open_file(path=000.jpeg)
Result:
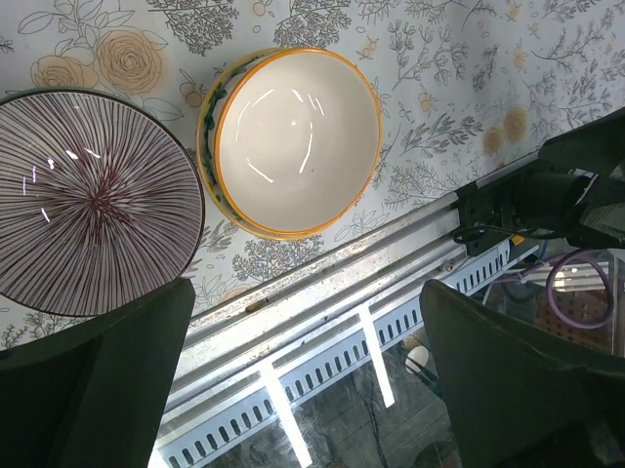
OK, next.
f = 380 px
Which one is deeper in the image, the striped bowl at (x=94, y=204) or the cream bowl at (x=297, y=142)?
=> the cream bowl
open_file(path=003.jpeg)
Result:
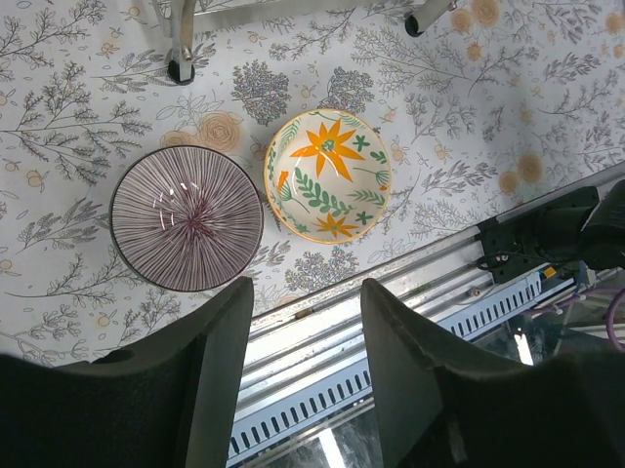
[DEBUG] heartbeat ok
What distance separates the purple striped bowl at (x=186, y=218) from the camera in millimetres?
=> 333 millimetres
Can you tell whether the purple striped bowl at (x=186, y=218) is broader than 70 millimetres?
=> yes
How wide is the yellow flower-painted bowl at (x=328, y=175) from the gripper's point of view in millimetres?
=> 122 millimetres
